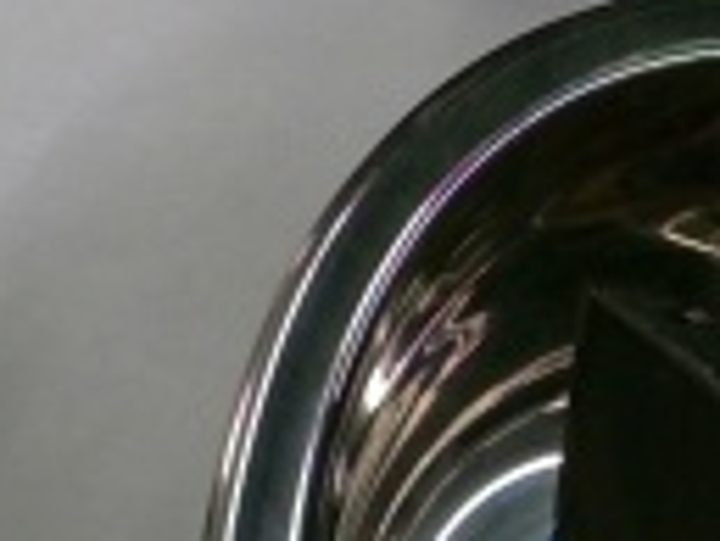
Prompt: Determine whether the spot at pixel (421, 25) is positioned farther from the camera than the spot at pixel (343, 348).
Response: Yes.

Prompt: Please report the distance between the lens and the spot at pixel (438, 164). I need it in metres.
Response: 0.105 m.

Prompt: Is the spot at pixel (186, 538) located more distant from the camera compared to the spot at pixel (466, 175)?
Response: Yes.

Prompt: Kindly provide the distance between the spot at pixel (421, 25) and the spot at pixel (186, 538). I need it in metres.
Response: Estimated: 0.080 m.

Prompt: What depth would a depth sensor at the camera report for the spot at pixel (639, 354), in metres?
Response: It's about 0.095 m away.

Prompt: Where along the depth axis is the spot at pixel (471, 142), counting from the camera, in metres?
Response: Its depth is about 0.108 m.

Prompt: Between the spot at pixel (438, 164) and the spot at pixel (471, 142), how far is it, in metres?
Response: approx 0.004 m

